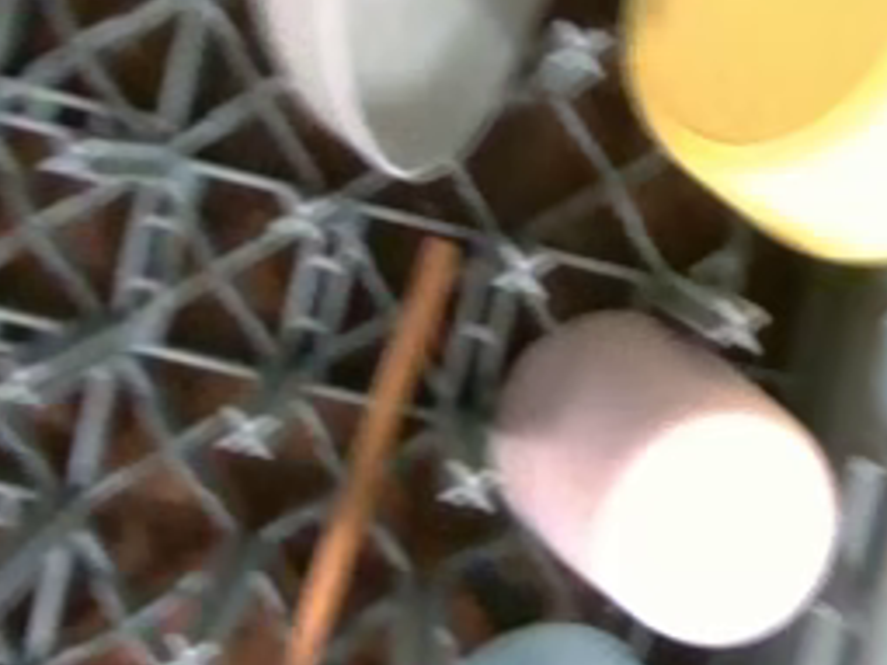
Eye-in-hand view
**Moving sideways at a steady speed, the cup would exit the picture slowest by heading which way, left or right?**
left

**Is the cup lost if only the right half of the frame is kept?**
no

